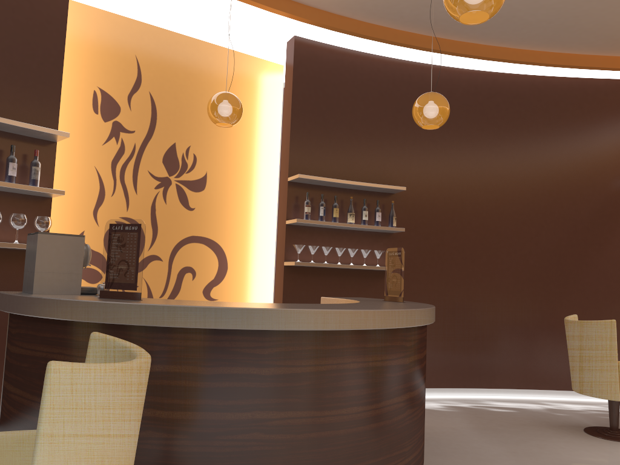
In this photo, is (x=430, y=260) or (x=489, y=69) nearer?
(x=430, y=260)

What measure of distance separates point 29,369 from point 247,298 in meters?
3.40

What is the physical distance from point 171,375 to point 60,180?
3241 mm

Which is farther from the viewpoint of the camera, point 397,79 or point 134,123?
point 397,79

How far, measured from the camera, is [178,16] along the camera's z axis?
5508 mm

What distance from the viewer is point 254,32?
5817 mm

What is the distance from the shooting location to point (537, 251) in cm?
626

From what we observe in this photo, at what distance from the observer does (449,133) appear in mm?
6238

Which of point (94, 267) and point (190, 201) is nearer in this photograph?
point (94, 267)

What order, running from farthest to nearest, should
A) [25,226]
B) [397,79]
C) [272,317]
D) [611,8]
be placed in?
[397,79] > [611,8] > [25,226] > [272,317]

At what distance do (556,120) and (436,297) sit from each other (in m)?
2.60

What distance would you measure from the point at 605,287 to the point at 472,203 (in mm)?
1831

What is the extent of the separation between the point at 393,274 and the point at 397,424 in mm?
1412

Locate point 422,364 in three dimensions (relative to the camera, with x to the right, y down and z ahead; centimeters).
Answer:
(70, 82, 333)

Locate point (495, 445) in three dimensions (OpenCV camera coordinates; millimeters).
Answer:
(1461, 1680, 4227)

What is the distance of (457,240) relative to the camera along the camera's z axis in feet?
20.2

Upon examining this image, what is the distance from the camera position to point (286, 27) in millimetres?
5659

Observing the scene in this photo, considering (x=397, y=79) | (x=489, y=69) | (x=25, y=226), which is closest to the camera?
(x=25, y=226)

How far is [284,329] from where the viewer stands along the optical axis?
2510mm

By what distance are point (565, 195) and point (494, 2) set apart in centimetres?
449

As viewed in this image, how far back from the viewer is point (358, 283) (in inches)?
228

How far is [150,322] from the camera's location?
2438 millimetres

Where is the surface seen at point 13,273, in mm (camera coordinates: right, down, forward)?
(-2213, 309, 4000)
